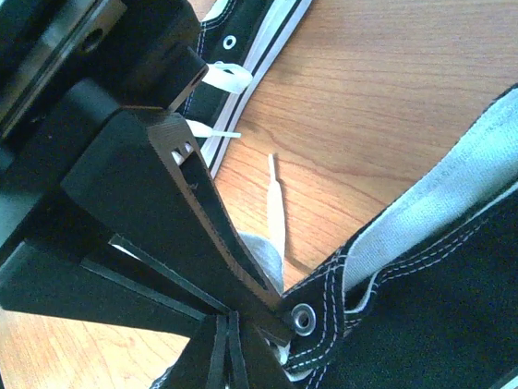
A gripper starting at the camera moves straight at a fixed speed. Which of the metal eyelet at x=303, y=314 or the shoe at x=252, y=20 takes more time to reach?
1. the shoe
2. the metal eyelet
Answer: 1
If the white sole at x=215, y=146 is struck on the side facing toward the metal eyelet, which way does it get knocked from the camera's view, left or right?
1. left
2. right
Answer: 1
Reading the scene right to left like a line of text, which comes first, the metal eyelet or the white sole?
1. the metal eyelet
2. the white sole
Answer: 1
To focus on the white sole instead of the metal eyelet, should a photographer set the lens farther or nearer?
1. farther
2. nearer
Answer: 1
